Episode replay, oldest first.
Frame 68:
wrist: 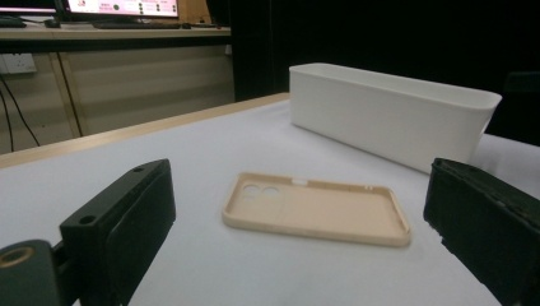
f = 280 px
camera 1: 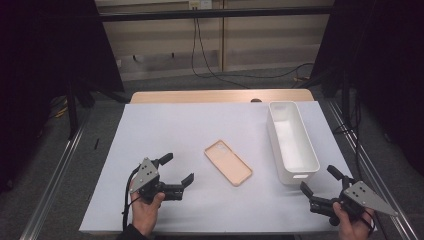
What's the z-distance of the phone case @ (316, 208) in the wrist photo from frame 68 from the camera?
27.9cm

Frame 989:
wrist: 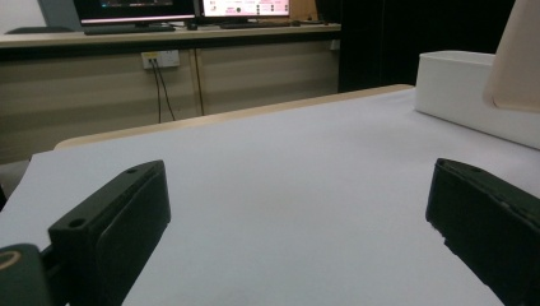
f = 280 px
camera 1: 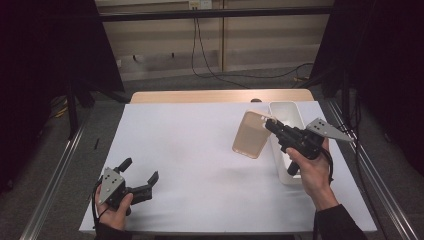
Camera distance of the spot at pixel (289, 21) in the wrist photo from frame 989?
186.7cm

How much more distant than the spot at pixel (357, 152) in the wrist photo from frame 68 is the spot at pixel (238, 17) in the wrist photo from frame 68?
94.4cm

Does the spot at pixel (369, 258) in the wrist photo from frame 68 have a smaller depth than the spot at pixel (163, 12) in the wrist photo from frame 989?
yes

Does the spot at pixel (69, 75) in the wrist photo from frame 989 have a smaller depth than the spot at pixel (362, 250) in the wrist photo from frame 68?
no

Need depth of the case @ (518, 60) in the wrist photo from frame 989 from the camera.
24.3cm

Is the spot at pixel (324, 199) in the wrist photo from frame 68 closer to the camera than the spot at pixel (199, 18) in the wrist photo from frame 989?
yes

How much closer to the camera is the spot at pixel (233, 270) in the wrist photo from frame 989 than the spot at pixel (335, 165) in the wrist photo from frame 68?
16.0cm

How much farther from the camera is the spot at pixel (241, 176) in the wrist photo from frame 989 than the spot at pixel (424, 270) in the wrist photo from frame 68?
9.2cm

